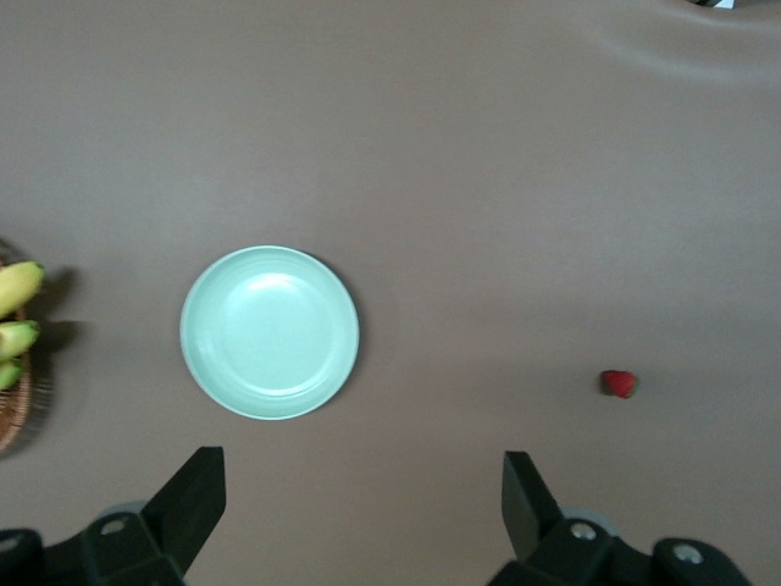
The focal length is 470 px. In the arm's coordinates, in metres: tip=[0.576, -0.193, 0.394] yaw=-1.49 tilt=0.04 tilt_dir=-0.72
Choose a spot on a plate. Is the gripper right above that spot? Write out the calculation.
Plate: at (270, 320)
Where the gripper would land: (376, 332)
Offset right in the picture ≈ -0.122 m
Offset up in the picture ≈ 0.017 m
Picture right, in the arm's axes = (cos(yaw), sin(yaw)) = (cos(-1.49), sin(-1.49)) = (0.081, -0.997)
Picture up, in the arm's axes = (-sin(yaw), cos(yaw)) = (0.997, 0.081)
Move = offset right × picture right + offset up × picture up = -0.122 × (0.081, -0.997) + 0.017 × (0.997, 0.081) = (0.007, 0.123) m
New position = tip + move = (0.576, -0.193) + (0.007, 0.123) = (0.583, -0.070) m
Distance to move = √(0.007² + 0.123²) = 0.123 m
Lined up (within 0.02 m)? 0.123 ≥ 0.02, so no
